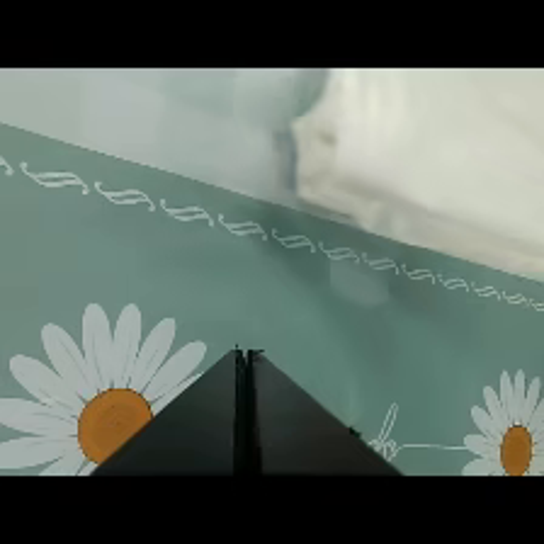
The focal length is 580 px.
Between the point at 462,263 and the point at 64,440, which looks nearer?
the point at 64,440

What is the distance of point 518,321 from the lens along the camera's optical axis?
0.450 m

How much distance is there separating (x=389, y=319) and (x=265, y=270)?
0.100 m

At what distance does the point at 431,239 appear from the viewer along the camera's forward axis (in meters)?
0.404

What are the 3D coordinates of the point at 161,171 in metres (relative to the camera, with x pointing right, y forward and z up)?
(-0.048, 0.303, 0.057)

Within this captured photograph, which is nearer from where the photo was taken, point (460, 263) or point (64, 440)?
point (64, 440)

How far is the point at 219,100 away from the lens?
322mm

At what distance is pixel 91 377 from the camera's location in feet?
0.907

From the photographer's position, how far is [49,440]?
265 millimetres

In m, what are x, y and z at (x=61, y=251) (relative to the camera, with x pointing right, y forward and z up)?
(-0.090, 0.274, 0.014)

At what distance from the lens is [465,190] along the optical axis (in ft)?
1.346

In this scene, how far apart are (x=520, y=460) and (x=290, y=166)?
28.8 cm

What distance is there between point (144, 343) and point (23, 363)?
0.189 ft

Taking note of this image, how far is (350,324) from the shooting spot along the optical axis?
0.364 metres

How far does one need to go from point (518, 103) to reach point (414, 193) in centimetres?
12.4

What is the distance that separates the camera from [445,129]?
39.9 cm

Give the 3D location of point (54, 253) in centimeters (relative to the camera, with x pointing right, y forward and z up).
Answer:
(-9.3, 27.2, 1.3)

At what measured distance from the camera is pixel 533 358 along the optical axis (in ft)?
1.502

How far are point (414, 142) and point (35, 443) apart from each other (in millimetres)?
290

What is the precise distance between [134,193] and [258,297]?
0.294ft

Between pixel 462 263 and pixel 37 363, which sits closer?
pixel 37 363
